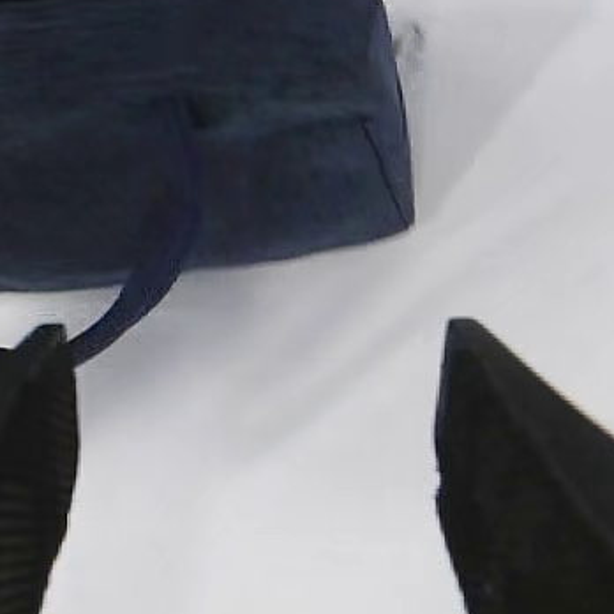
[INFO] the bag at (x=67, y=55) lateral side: left
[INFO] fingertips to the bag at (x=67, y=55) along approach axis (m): 0.15
